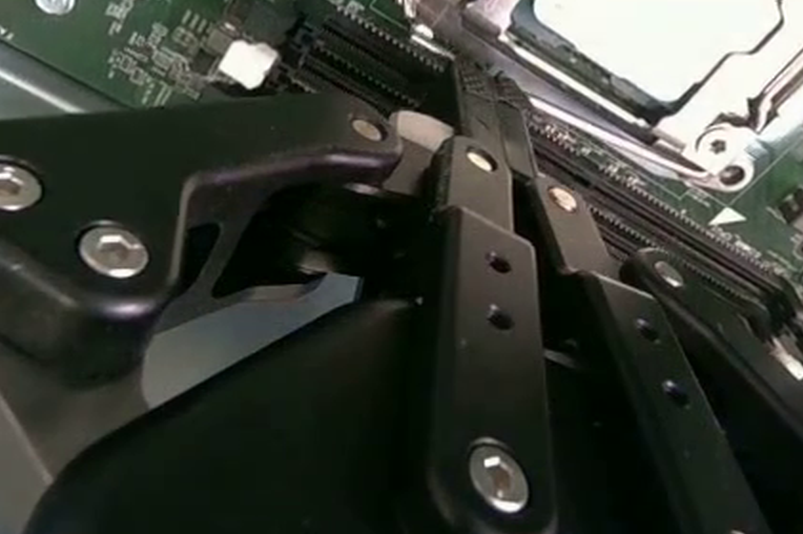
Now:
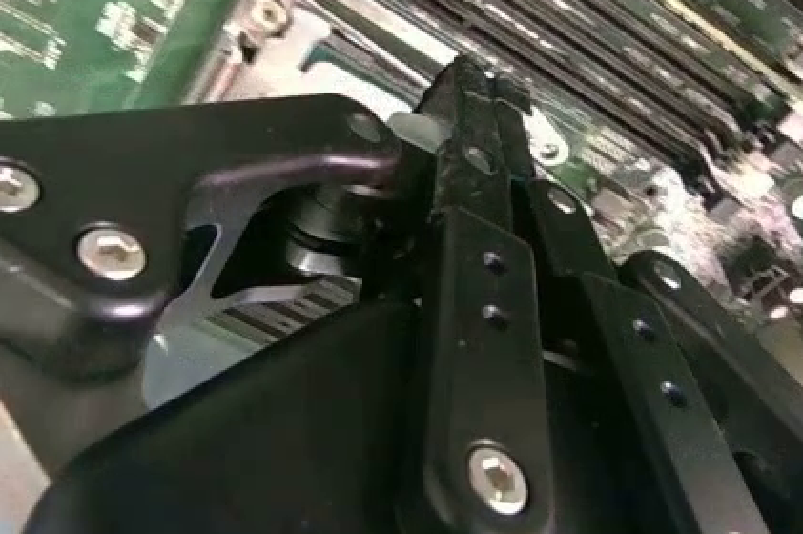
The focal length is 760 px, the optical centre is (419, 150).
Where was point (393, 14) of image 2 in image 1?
out of view
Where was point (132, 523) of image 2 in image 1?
on the gripper
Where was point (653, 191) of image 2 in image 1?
out of view
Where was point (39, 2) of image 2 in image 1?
out of view
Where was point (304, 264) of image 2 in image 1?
moved
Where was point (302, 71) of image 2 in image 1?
out of view
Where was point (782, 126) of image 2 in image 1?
out of view
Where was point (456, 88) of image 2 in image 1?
on the gripper
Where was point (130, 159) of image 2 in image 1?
on the gripper
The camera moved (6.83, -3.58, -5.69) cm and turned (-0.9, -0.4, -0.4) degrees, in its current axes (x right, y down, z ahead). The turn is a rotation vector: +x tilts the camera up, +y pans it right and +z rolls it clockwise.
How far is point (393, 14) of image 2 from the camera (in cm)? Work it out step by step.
Same point in image 1: out of view, so can't triangulate
Depth by eye ≈ 18.3 cm
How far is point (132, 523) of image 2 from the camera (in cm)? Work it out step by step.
Same point in image 1: it moves with the camera, so can't triangulate
Depth by eye ≈ 5.3 cm
